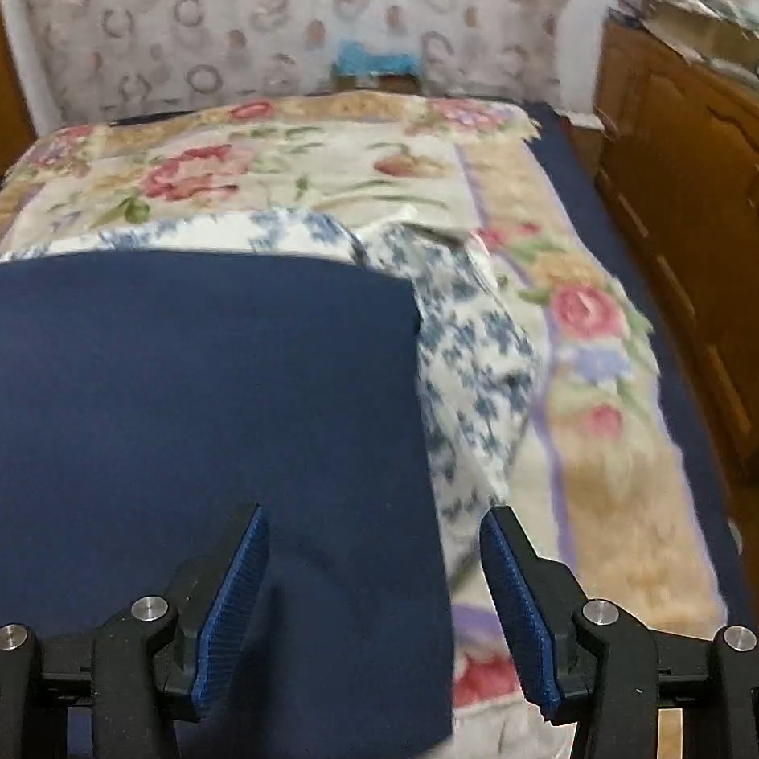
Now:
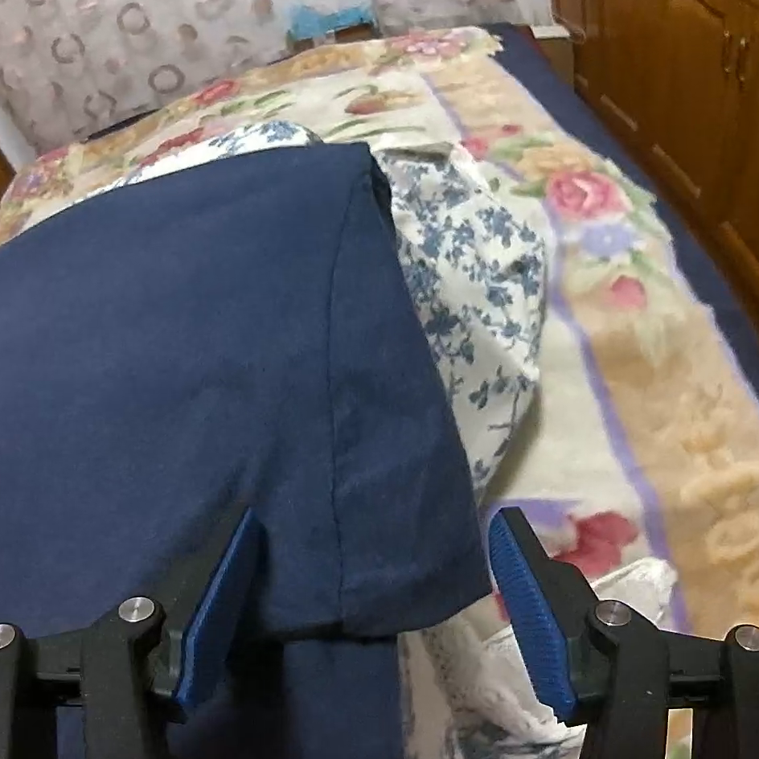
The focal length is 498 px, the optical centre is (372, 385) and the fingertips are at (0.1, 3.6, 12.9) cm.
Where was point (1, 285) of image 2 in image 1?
[15, 302]
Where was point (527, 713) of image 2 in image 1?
out of view
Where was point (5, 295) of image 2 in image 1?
[18, 315]
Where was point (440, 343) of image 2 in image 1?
[426, 459]
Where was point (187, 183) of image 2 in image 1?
[225, 266]
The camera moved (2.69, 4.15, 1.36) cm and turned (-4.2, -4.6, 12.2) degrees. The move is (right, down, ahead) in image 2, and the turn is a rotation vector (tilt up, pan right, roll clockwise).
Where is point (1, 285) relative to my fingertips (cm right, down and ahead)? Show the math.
Match in image 1: (15, 302)
Lens distortion: too large to triangulate
Depth by eye ≈ 23.6 cm
Right of the camera ≈ -22.6 cm
Down from the camera ≈ -6.1 cm
From the fingertips = (right, down, depth) - fingertips = (-22.6, -6.1, 23.6) - (0.1, 3.6, 12.9) = (-22.7, -9.7, 10.7) cm
Would closing now pinch that exact spot? no
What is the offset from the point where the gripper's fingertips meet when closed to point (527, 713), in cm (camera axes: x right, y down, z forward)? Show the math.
Match in image 1: out of view, so can't triangulate
Depth by eye ≈ 25.8 cm
Right of the camera ≈ 10.0 cm
Down from the camera ≈ 21.1 cm
From the fingertips = (right, down, depth) - fingertips = (10.0, 21.1, 25.8) - (0.1, 3.6, 12.9) = (9.9, 17.5, 12.9) cm
Would closing now pinch that exact spot? no
